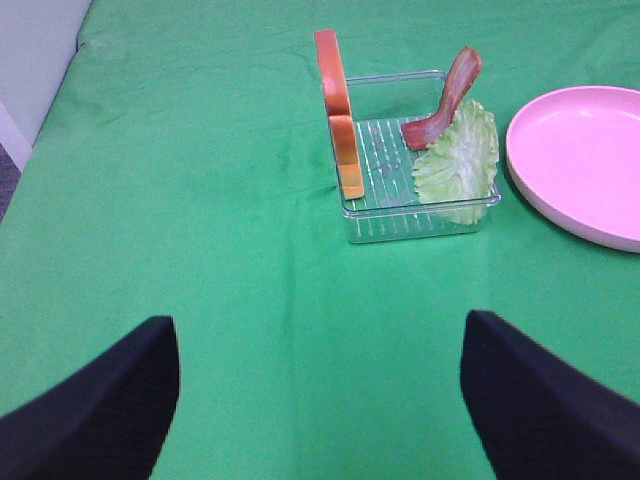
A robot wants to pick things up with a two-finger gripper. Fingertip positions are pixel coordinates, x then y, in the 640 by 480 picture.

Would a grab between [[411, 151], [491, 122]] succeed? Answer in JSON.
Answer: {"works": true}

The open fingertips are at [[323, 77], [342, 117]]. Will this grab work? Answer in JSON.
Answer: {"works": false, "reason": "finger_hits_object"}

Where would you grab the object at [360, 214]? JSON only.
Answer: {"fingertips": [[298, 100], [366, 93]]}

